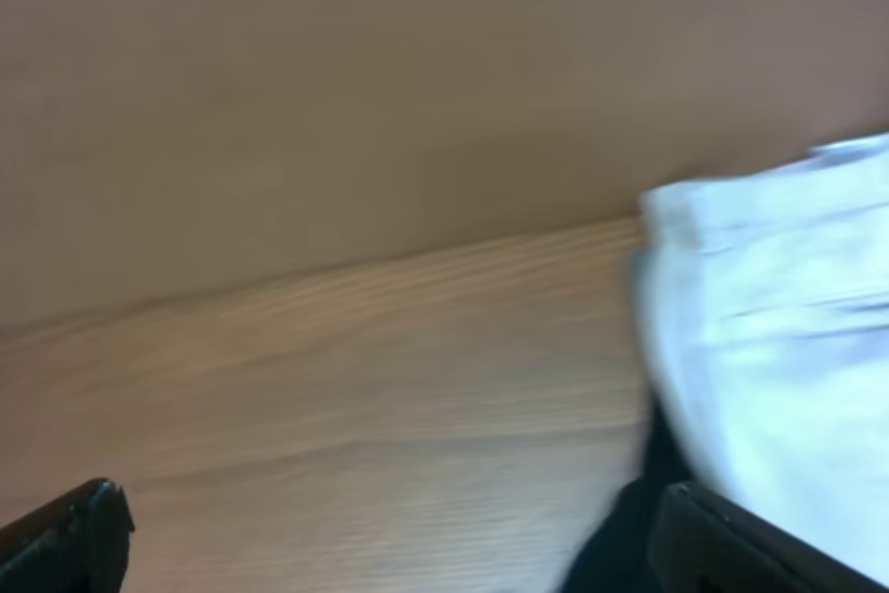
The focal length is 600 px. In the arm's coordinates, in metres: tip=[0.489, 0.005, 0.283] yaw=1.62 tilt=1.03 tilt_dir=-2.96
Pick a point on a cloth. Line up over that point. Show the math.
Cloth: pixel (810, 313)
Going straight down, the gripper lands: below the image
Error right in the image ≈ 0.185 m
Error up in the image ≈ 0.147 m
Image right, in the arm's axes = (cos(yaw), sin(yaw)) = (cos(1.62), sin(1.62)) = (-0.049, 0.999)
Image up, in the arm's axes = (-sin(yaw), cos(yaw)) = (-0.999, -0.049)
Move = error right × image right + error up × image up = 0.185 × (-0.049, 0.999) + 0.147 × (-0.999, -0.049) = (-0.156, 0.178) m
New position = tip + move = (0.489, 0.005) + (-0.156, 0.178) = (0.333, 0.183) m
Distance to move = √((-0.156)² + 0.178²) = 0.237 m
Lined up before moving (within 0.02 m)? 0.237 ≥ 0.02, so no
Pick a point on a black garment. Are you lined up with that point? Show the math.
Black garment: pixel (610, 592)
Going straight down, the gripper lands: below the image
Error right in the image ≈ 0.060 m
Error up in the image ≈ 0.019 m
Image right, in the arm's axes = (cos(yaw), sin(yaw)) = (cos(1.62), sin(1.62)) = (-0.049, 0.999)
Image up, in the arm's axes = (-sin(yaw), cos(yaw)) = (-0.999, -0.049)
Move = error right × image right + error up × image up = 0.060 × (-0.049, 0.999) + 0.019 × (-0.999, -0.049) = (-0.022, 0.059) m
New position = tip + move = (0.489, 0.005) + (-0.022, 0.059) = (0.467, 0.064) m
Distance to move = √((-0.022)² + 0.059²) = 0.063 m
Lined up (within 0.02 m)? 0.063 ≥ 0.02, so no
